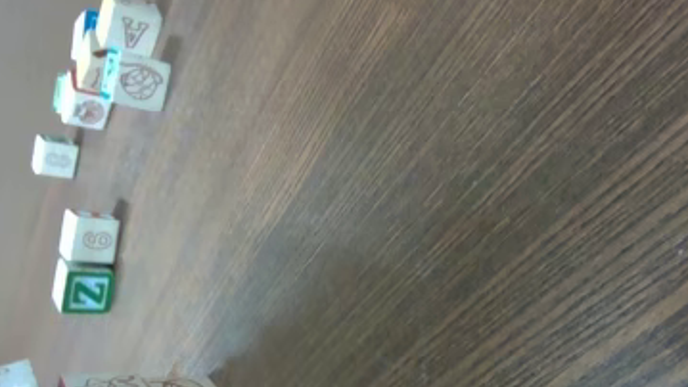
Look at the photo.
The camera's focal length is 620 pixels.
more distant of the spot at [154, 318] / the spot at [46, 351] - the spot at [46, 351]
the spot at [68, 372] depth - 52 cm
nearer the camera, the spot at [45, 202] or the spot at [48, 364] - the spot at [48, 364]
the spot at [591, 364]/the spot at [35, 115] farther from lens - the spot at [35, 115]
